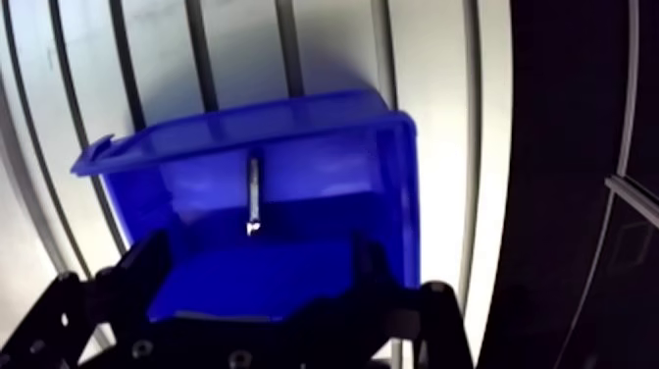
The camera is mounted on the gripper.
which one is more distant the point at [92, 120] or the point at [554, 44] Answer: The point at [554, 44] is the farther one.
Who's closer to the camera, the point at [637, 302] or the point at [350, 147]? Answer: The closer one is the point at [350, 147].
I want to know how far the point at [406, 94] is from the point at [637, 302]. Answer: They're about 2246 millimetres apart.
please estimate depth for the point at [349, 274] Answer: Maybe 205 millimetres.
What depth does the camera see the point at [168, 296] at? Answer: It's about 209 millimetres away.
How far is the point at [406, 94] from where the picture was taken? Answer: That's 199 millimetres.
